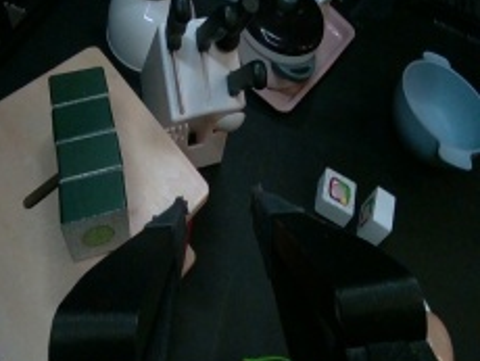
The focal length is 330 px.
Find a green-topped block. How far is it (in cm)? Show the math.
Position in the image: (92, 159)
Edge pixels: (57, 165), (122, 161)
Size in the image = √((122 − 57)² + (165 − 161)²) = 65 px
True size ≈ 4.5 cm
Depth = focal length × true size ÷ size in the image = 330 × 4.5 ÷ 65 = 22.8 cm
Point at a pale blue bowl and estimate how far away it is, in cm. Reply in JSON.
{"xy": [443, 105], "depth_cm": 50.0}
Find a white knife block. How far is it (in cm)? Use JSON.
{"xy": [201, 80], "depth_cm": 31.1}
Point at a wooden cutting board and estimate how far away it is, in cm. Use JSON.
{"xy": [9, 201], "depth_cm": 25.4}
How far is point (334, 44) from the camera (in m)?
0.549
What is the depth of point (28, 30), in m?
0.464
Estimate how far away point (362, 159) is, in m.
0.455
